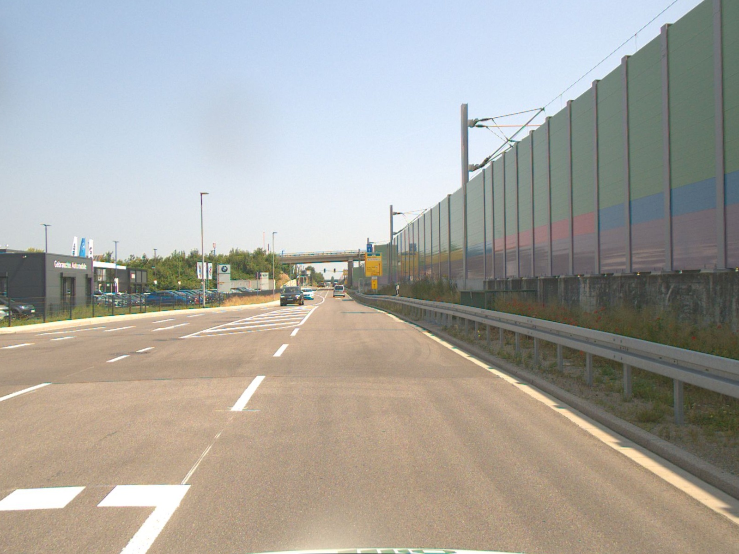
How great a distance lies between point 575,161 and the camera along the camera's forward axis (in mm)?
20289

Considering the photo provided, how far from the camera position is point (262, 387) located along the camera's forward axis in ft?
33.7

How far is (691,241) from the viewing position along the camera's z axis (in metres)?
13.9

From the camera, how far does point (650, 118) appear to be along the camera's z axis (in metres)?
15.5

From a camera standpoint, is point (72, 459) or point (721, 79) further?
point (721, 79)

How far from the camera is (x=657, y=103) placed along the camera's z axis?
50.1 feet

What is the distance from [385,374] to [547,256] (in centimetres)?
1269

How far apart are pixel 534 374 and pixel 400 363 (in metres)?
2.79

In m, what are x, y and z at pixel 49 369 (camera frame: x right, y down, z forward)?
(-5.80, 1.60, 13.44)

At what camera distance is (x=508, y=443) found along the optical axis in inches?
270

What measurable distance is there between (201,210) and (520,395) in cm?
4787

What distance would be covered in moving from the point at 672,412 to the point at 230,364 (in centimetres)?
765

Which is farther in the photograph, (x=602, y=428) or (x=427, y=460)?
(x=602, y=428)

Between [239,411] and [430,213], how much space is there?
139ft

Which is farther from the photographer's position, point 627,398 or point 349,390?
point 349,390

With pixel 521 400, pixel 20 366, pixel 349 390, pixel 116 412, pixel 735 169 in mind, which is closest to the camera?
pixel 116 412

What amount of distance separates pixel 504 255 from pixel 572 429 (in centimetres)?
2140

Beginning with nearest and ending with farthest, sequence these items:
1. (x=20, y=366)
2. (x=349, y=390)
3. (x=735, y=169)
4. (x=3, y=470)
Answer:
(x=3, y=470), (x=349, y=390), (x=735, y=169), (x=20, y=366)

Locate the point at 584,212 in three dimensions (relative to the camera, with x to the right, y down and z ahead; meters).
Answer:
(5.67, -1.64, 19.80)

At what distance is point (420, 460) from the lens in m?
6.36

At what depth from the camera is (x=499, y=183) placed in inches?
1161

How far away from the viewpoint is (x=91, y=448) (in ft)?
22.2

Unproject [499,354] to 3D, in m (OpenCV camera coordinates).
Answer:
(2.51, 1.42, 14.44)
